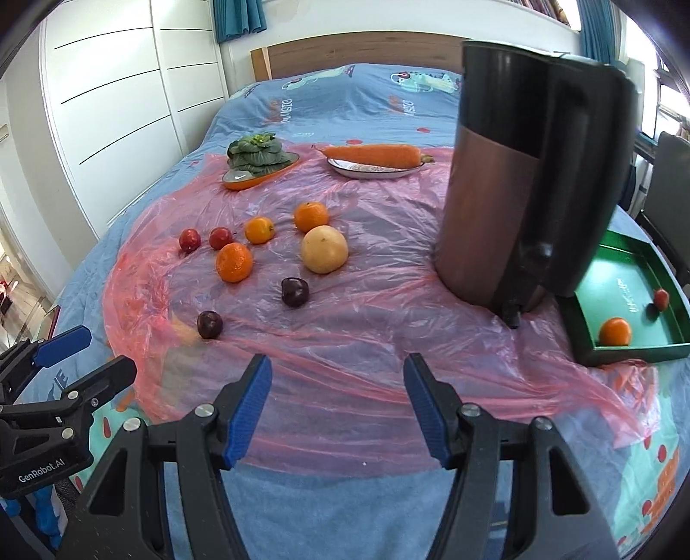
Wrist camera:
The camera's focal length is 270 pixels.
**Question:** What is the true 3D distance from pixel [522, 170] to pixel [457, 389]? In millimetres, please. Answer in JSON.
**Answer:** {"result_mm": 165}

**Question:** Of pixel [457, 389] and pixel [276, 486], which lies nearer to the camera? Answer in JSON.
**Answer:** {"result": "pixel [276, 486]"}

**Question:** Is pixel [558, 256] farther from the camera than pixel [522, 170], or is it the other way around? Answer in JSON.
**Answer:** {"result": "pixel [522, 170]"}

